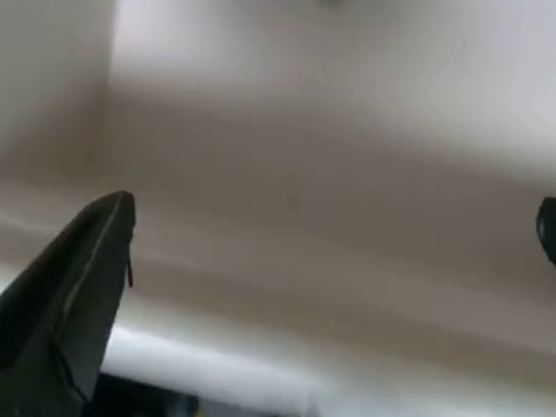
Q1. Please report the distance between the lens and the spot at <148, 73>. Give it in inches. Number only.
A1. 13.4

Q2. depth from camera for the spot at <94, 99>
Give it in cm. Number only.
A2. 33.1

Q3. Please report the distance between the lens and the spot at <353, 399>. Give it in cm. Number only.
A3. 19.9

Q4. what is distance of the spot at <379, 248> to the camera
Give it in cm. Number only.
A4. 34.2

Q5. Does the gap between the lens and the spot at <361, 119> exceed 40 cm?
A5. No.

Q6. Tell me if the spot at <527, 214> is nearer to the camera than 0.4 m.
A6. Yes.

